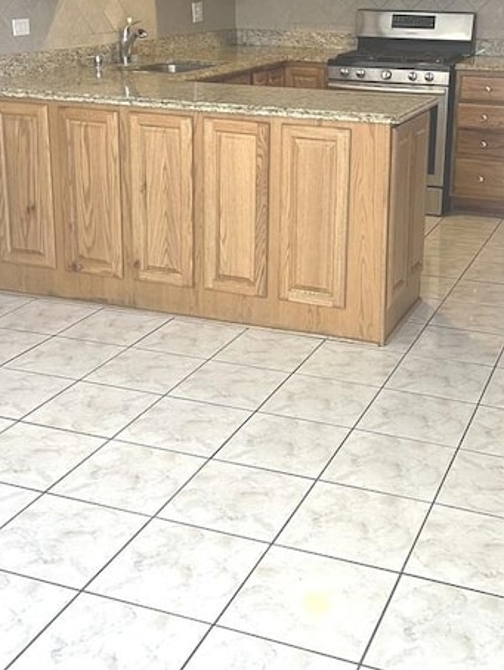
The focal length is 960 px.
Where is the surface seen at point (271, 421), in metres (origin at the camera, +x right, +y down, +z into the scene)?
(0.06, 0.27, 3.12)

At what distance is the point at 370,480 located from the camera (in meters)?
2.77

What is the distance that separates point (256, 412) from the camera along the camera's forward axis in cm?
318

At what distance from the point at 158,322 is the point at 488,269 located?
1.71 m

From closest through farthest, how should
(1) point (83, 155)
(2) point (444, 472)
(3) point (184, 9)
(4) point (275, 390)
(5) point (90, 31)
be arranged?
(2) point (444, 472) → (4) point (275, 390) → (1) point (83, 155) → (5) point (90, 31) → (3) point (184, 9)

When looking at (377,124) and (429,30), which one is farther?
(429,30)

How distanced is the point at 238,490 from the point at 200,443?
0.31m

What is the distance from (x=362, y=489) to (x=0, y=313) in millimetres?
2036

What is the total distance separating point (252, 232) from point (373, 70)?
7.34ft

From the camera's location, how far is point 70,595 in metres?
2.31

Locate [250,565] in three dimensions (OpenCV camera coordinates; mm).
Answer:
(0, 553, 2393)

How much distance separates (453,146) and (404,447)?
10.2 feet

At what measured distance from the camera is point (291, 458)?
114 inches

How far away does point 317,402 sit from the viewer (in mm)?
3257

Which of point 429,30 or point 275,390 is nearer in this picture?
point 275,390

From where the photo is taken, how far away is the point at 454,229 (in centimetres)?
540

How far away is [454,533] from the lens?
252cm

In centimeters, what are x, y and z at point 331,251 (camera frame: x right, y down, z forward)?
(31, -32, 369)

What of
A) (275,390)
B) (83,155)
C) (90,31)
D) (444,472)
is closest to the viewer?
(444,472)

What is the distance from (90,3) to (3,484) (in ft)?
9.60

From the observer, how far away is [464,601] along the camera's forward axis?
2259 millimetres

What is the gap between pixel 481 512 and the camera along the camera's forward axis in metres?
2.61

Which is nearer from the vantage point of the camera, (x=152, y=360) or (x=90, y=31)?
(x=152, y=360)
